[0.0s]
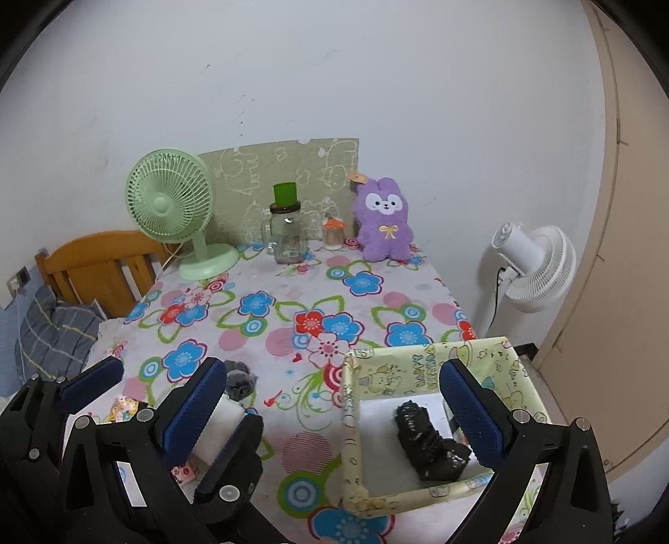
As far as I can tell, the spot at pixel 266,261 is six hundred twenty-one millimetres from the camera.
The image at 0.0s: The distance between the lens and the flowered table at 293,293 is five hundred seven millimetres.
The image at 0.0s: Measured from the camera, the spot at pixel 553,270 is five hundred two millimetres away.
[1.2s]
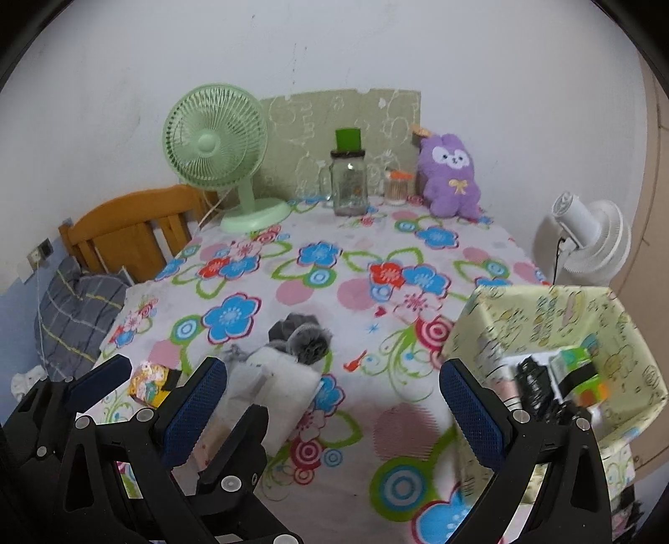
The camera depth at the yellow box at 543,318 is one hundred seventy-seven millimetres.
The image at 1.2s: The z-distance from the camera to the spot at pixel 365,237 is four hundred fifty-three millimetres.
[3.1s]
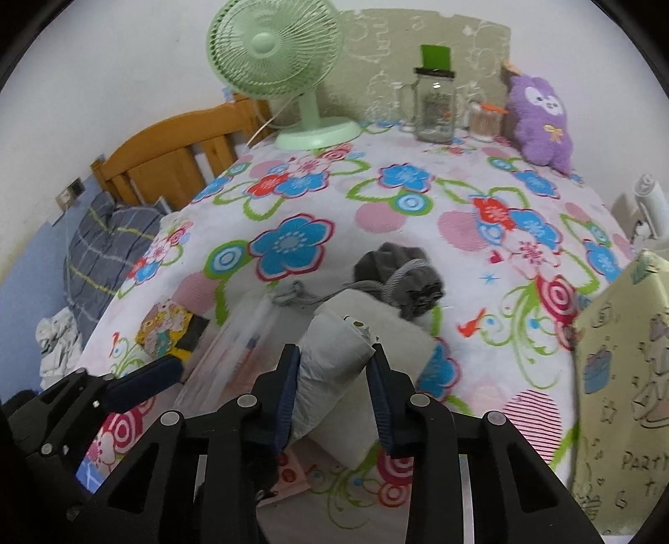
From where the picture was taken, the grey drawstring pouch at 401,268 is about one hundred fifty-seven millimetres away.
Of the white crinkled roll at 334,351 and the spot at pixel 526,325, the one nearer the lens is the white crinkled roll at 334,351.
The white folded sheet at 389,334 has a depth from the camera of one hundred forty-two millimetres.
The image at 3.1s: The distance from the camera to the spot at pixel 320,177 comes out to three hundred twenty-six millimetres.
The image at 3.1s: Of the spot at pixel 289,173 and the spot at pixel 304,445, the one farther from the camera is the spot at pixel 289,173.
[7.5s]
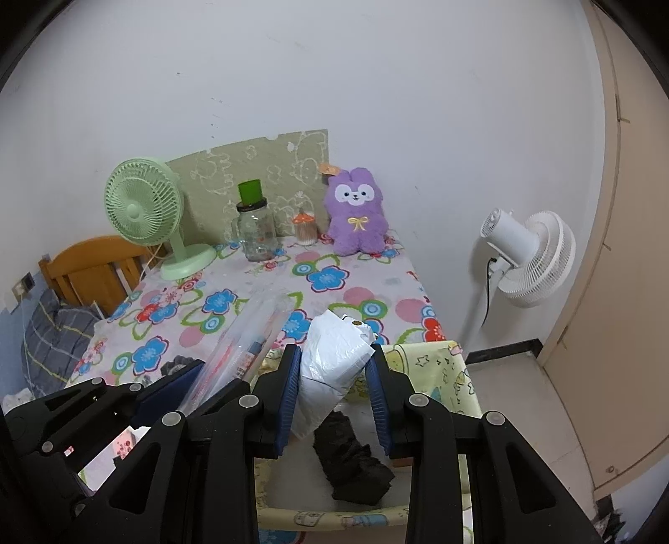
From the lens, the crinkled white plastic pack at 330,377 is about one hundred four millimetres away.
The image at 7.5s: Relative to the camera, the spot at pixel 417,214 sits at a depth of six hundred seventy-five millimetres.
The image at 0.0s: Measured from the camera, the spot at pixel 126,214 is six hundred seventeen millimetres away.
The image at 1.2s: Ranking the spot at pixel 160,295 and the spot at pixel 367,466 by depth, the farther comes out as the spot at pixel 160,295.
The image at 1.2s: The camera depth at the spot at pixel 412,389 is two hundred twenty millimetres.
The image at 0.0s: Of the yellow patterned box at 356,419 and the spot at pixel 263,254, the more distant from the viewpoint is the spot at pixel 263,254.
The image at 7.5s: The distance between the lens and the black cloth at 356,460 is one hundred eighty-six millimetres.
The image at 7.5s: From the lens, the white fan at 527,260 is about five hundred twenty-six millimetres away.
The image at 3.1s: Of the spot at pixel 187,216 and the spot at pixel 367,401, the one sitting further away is the spot at pixel 187,216.
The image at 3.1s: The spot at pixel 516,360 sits one hundred thirty-eight millimetres from the camera.
